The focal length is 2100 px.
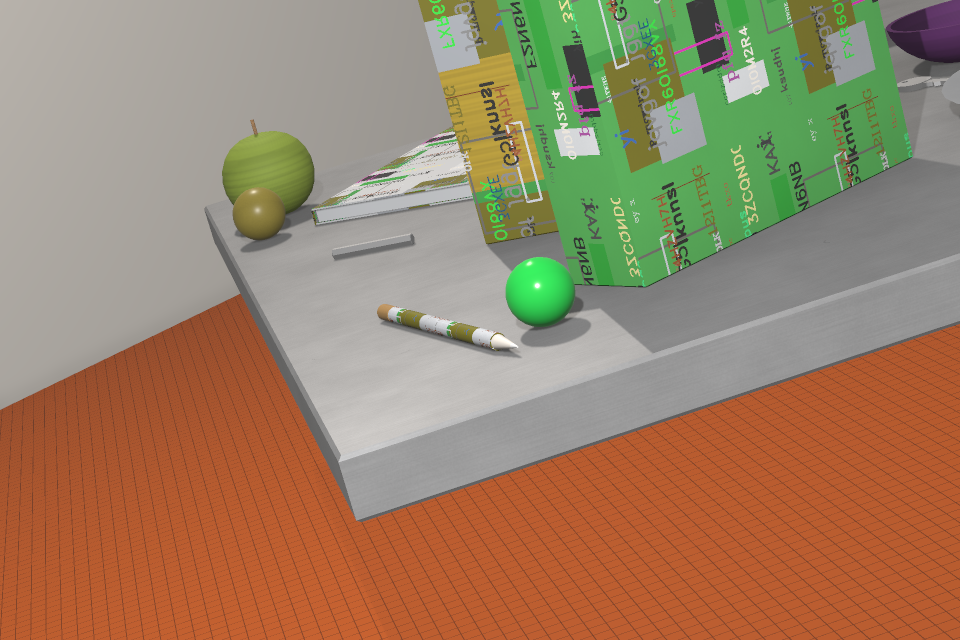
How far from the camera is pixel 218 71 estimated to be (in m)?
4.735

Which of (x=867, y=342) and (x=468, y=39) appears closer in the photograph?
(x=867, y=342)

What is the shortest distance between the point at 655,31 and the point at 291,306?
28.2 centimetres

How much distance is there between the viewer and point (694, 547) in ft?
8.451

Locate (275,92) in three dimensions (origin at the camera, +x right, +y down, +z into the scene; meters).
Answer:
(-0.473, -0.526, 4.855)

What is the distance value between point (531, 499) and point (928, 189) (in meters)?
1.921

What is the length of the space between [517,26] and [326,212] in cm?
39.8

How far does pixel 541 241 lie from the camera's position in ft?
3.723

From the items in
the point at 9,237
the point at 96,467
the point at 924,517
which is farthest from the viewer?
the point at 9,237

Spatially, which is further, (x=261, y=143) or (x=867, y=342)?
(x=261, y=143)

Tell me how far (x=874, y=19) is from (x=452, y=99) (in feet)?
0.756

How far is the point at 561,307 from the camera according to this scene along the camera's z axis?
0.949 metres

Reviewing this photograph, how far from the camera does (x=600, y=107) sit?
3.147 feet

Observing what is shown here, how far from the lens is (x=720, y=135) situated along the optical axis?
1.005 meters

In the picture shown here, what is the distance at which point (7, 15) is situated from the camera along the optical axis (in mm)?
4338

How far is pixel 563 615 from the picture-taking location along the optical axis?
8.147 ft

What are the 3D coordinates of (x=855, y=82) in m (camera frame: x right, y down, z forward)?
(0.189, -0.120, 1.059)
